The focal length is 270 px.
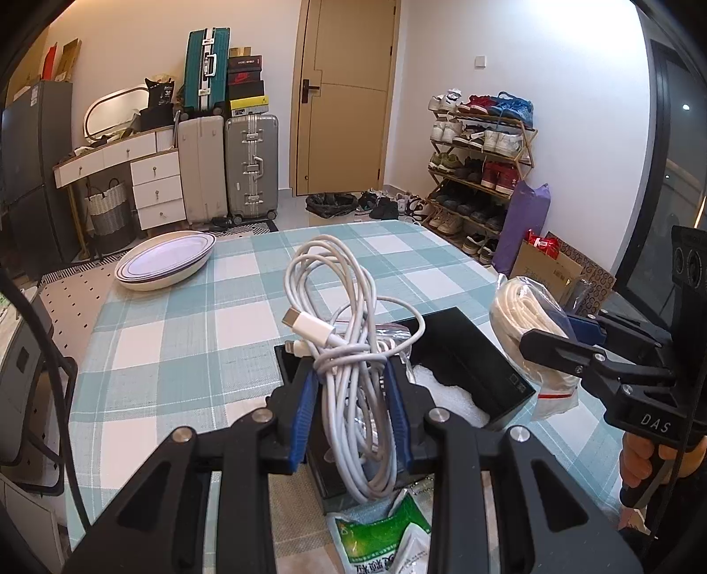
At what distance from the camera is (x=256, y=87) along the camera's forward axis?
132.4 centimetres

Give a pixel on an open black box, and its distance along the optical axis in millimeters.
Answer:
[469, 367], 239 millimeters

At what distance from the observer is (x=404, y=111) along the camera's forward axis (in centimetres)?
206.0

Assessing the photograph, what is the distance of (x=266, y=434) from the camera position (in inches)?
2.86

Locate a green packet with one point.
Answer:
[380,539]

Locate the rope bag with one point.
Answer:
(526,327)

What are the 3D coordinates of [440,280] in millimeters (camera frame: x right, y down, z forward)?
(149, -22, 441)

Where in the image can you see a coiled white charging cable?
(345, 336)

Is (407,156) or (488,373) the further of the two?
(407,156)

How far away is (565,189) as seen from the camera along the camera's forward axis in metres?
1.038

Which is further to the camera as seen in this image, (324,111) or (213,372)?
(324,111)

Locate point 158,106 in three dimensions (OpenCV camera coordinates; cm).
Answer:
(-118.8, -115.4, 104.1)

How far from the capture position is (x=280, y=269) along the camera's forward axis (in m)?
0.429

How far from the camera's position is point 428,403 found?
0.285 ft

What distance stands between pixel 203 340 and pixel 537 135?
68.55 inches

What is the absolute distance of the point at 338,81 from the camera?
1793 mm

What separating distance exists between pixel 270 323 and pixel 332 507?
0.232 metres

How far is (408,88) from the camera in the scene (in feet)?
6.244

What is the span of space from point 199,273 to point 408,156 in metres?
2.301

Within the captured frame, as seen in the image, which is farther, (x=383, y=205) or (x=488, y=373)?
(x=383, y=205)

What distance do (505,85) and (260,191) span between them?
1.763 metres
